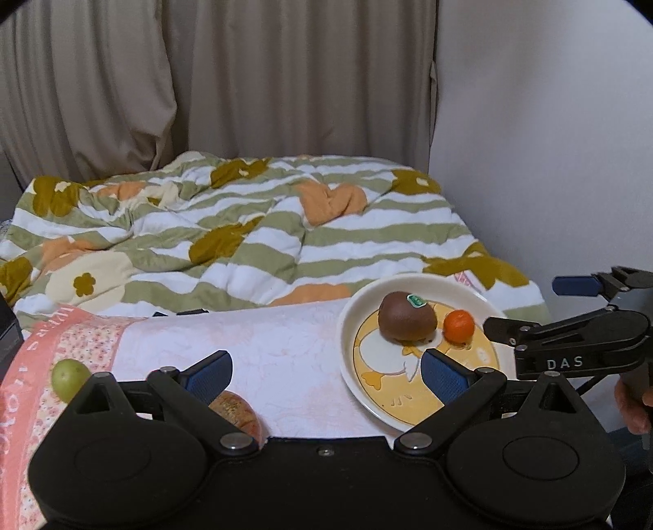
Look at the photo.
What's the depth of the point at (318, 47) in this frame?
0.955 m
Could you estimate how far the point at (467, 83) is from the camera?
0.834 m
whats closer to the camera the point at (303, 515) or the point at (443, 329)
the point at (303, 515)
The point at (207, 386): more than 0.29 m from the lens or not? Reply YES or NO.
NO
